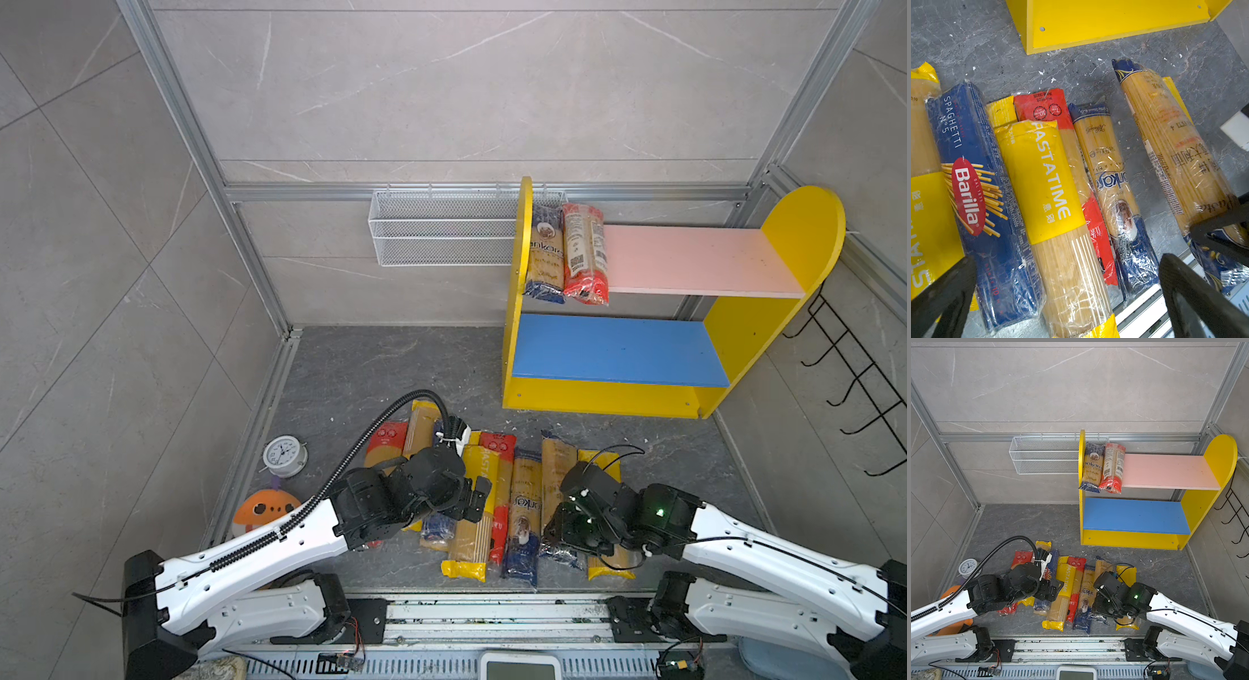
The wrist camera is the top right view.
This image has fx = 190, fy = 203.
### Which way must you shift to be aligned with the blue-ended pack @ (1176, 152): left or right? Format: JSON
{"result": "right"}

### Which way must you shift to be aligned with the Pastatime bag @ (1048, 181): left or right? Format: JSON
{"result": "left"}

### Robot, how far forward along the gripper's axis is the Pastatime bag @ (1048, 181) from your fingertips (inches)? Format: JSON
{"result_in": 5.6}

